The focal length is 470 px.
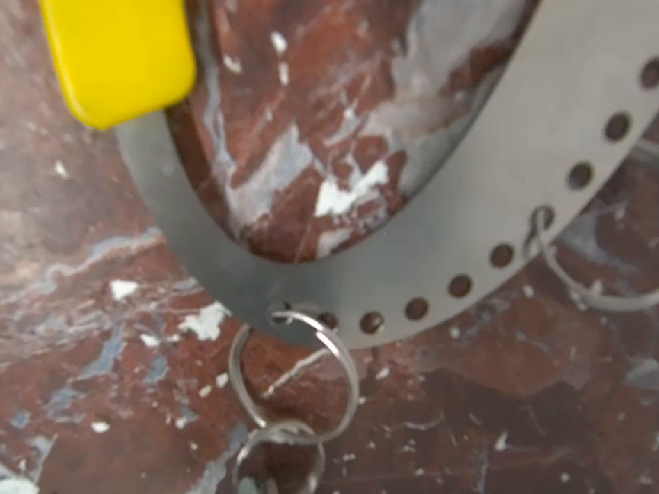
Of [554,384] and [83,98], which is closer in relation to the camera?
[83,98]

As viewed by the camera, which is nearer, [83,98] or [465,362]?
[83,98]

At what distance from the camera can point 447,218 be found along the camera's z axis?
0.082 meters

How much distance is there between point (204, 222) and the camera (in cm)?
7.4

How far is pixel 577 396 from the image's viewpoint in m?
0.105

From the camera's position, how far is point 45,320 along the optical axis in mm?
74

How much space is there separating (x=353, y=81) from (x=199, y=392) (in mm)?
57

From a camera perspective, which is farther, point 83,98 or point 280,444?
point 280,444

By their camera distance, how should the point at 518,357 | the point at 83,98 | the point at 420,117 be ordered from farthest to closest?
the point at 518,357, the point at 420,117, the point at 83,98

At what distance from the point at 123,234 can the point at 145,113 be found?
0.020 meters

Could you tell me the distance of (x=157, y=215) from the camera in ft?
0.237

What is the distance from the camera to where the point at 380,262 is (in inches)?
3.25

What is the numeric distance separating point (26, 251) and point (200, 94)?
0.036m

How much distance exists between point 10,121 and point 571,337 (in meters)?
0.105

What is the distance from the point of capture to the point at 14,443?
0.080 m

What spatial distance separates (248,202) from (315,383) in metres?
0.036

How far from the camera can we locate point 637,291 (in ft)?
0.323

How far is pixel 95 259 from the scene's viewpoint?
7.2 centimetres

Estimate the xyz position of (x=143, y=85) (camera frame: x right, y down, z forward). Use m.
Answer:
(-0.025, -0.020, 0.060)

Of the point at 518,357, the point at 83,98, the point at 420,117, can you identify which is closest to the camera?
the point at 83,98

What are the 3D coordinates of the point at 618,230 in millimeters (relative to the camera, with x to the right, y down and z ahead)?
(51, -2, 93)

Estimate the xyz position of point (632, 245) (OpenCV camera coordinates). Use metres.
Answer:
(0.054, 0.000, 0.094)
